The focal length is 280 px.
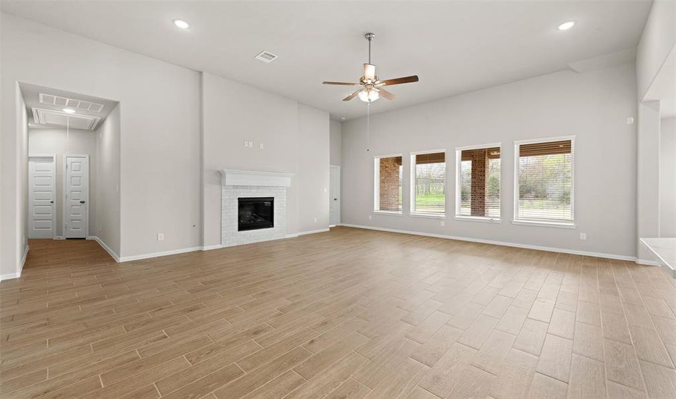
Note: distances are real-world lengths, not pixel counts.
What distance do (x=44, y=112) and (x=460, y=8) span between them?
24.9 feet

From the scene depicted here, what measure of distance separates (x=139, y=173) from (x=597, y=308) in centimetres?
675

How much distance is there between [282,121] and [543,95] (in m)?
5.78

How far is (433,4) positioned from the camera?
3520 millimetres

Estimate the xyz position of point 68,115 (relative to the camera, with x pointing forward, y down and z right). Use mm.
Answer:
(5723, -1724, -5518)

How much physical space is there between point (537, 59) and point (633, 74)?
1601 millimetres

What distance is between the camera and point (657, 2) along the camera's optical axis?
3271 millimetres

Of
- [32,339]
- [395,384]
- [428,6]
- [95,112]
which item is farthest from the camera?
[95,112]

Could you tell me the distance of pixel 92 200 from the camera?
734 centimetres

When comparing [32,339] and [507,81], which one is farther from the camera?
[507,81]

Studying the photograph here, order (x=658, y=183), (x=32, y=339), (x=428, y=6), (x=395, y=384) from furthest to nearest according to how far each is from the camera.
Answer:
(x=658, y=183), (x=428, y=6), (x=32, y=339), (x=395, y=384)

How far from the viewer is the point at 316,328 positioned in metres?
2.47

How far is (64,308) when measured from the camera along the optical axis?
2.88m

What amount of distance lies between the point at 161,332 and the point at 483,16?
5.16 meters

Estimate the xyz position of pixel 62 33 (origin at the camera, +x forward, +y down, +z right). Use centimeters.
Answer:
(417, -248, -411)

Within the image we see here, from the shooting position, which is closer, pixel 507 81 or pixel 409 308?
pixel 409 308

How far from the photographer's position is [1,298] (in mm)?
3098

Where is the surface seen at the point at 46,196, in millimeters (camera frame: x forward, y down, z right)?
(7086, -76, -7406)

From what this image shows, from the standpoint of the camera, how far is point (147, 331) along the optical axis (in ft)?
7.88

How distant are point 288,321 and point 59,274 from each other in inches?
151

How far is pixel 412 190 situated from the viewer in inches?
314

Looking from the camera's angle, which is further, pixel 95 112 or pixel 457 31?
pixel 95 112

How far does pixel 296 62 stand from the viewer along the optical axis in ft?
17.0
